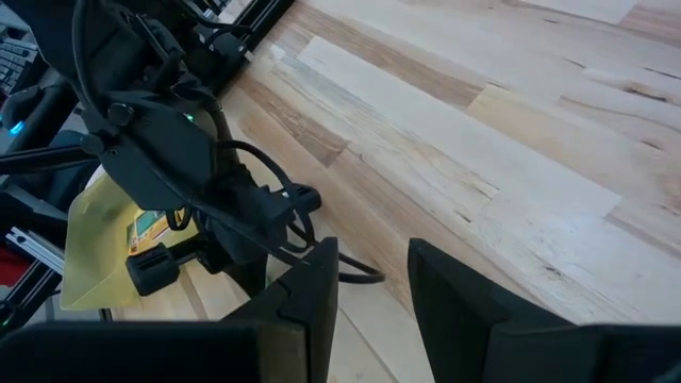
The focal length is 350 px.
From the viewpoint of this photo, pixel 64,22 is 23.8 centimetres away.
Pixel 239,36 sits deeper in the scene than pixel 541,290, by 30.8 centimetres.
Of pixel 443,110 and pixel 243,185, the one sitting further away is pixel 443,110.
